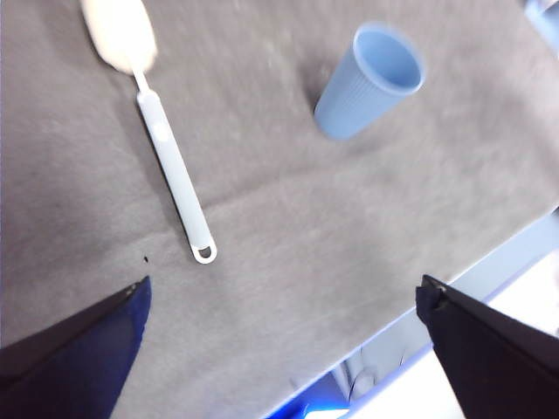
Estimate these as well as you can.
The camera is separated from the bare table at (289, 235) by 0.387 m.
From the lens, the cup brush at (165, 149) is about 0.353 m away.
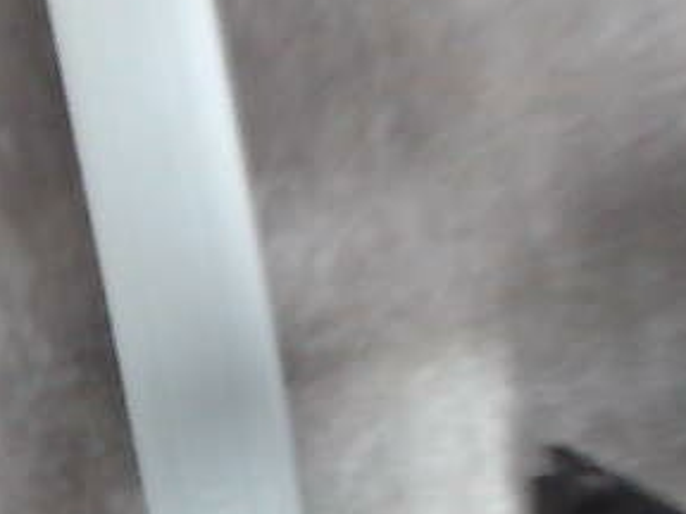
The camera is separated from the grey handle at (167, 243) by 0.126 m.
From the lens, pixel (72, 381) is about 0.137 m away.
